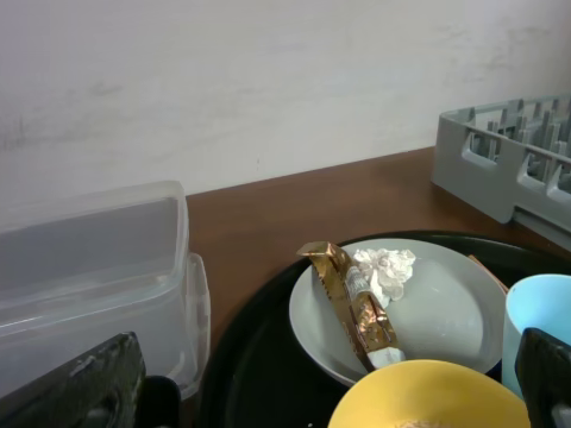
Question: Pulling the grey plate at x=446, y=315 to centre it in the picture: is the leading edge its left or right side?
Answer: Left.

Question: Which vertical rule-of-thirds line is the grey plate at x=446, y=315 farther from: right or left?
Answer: Left.

